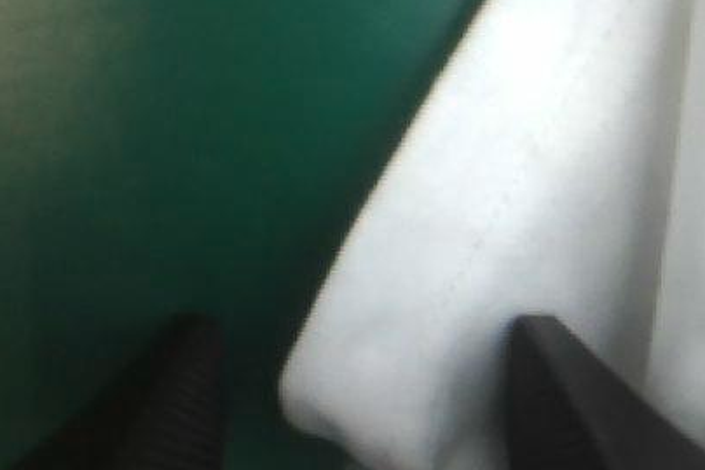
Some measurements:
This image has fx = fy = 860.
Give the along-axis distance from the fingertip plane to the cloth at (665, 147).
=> The cloth at (665, 147) lies ahead of the gripper tips, along the gripper axis, by 0.9 cm.
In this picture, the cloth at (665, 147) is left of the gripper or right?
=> For alignment with the cloth at (665, 147), the direction of travel is right.
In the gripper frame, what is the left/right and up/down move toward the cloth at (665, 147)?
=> Aligning the claw with the cloth at (665, 147) in the gripper's own frame takes 3.9 cm right and 3.0 cm up.
